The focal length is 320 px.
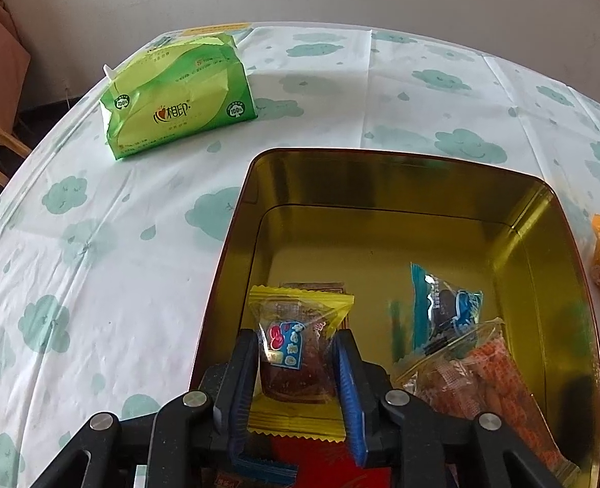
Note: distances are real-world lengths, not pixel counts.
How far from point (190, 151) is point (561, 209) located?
26.5cm

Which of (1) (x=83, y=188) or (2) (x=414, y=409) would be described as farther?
(1) (x=83, y=188)

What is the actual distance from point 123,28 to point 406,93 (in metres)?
1.444

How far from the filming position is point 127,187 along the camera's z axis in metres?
0.225

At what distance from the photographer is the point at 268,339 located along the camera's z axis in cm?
10.9

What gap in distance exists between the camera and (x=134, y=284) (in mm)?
178

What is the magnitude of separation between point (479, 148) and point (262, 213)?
0.628 feet

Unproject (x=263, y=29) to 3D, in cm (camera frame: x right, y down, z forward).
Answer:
(-5.3, -32.4, 39.6)

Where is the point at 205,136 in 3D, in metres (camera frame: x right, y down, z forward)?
(-0.079, -0.091, 0.248)

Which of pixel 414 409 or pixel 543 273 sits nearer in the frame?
pixel 414 409

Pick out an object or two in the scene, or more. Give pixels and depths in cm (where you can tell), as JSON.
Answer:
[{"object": "yellow-edged clear snack packet", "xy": [297, 347]}, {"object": "blue packet", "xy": [446, 305], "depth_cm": 13.0}, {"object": "gold tin", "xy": [379, 183], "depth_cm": 17.0}, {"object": "green tissue pack", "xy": [180, 96], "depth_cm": 22.0}, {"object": "orange-red packet", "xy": [495, 387], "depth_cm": 10.0}]

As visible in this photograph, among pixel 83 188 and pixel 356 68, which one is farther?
pixel 356 68

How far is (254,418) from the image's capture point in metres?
0.098

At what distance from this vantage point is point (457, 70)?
0.307 meters

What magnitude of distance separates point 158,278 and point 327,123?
0.176 m

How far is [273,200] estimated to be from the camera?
182 millimetres

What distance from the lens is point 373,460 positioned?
0.062m

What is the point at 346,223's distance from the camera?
190mm
